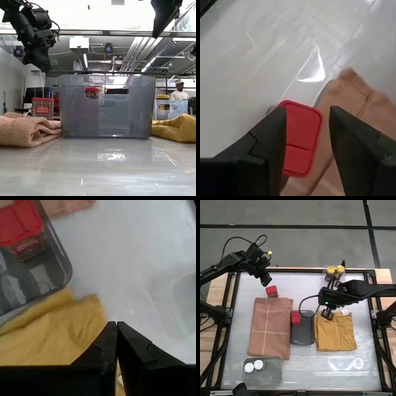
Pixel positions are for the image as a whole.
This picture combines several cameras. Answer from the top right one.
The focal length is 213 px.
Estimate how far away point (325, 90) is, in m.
0.291
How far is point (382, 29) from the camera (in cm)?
34.0
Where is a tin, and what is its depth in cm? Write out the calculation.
Pixel: (299, 138)
Opposite edges: (300, 104), (305, 176)
Span in the image = sqrt((305 - 300)^2 + (176 - 104)^2) = 72 px
Physical span ≈ 6.7 cm
Depth = focal length * physical span / span in the image = 213 * 6.7 / 72 = 19.8 cm
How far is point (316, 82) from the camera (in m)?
0.301
